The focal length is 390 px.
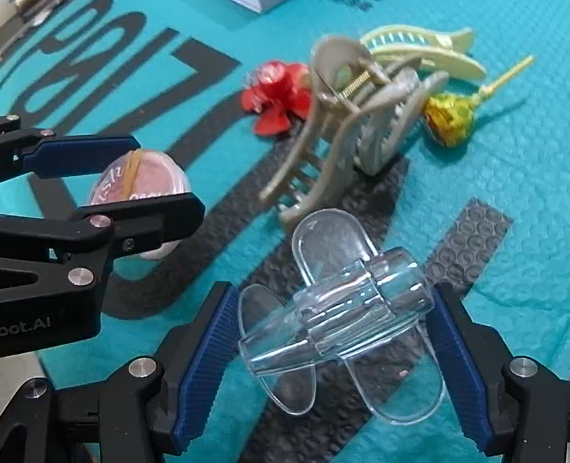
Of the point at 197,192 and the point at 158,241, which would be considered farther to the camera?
the point at 197,192

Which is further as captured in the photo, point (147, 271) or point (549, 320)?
point (147, 271)

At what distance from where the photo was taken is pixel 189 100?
0.25 metres

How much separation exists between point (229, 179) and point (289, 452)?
0.14 metres

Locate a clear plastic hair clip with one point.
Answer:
[334,317]

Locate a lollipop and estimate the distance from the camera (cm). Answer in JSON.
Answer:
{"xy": [453, 110], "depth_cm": 17.2}

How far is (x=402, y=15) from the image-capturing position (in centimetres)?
23.7

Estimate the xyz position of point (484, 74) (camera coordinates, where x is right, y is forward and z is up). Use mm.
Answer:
(112, 188, 87)

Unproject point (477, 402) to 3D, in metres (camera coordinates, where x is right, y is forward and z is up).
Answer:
(0.036, 0.066, -0.035)

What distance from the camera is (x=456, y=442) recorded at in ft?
0.41

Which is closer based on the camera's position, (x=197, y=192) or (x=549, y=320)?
(x=549, y=320)

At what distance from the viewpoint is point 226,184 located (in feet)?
0.70

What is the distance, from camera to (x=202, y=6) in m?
0.30

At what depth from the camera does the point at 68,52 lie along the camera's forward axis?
0.34 m

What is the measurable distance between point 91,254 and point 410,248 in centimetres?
13.1

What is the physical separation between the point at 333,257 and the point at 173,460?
0.12 meters

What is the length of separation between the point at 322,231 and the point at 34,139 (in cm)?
13.2

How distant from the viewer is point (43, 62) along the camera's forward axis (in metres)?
0.34

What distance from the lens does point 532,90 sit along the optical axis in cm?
18.6
